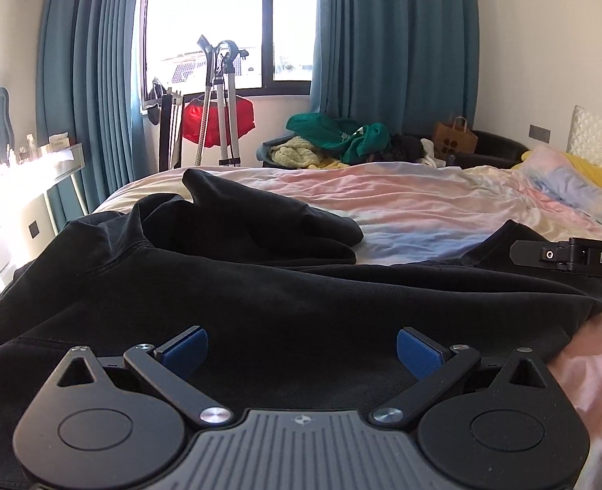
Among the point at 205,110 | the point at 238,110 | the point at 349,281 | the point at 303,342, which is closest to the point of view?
the point at 303,342

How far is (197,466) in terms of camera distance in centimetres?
4.1

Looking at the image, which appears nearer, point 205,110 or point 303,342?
point 303,342

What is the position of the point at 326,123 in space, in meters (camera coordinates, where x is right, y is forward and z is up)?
(0.155, 1.704, 0.746)

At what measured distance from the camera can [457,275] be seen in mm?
309

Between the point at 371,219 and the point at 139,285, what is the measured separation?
0.44 meters

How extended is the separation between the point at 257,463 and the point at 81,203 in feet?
7.13

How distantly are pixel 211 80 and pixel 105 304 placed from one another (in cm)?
126.0

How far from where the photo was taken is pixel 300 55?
1759 millimetres

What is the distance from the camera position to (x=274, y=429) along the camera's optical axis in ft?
0.17

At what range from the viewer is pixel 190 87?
178.9 centimetres

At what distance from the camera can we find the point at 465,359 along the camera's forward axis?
0.08m

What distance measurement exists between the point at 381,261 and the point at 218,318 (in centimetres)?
27.1

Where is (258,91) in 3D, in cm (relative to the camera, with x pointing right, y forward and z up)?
(-29.2, 182.7, 106.0)

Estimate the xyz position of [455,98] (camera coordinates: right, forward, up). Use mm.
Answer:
(1210, 1878, 1164)

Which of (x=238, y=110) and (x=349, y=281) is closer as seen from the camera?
(x=349, y=281)

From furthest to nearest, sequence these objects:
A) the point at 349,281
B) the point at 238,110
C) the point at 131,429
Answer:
the point at 238,110
the point at 349,281
the point at 131,429

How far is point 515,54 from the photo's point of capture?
1308 millimetres

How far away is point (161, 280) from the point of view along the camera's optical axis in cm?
26.8

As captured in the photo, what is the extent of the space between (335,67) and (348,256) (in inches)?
67.39

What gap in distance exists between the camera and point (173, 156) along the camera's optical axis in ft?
3.93

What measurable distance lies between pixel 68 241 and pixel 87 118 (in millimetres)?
1851

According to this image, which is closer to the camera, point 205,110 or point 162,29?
point 205,110
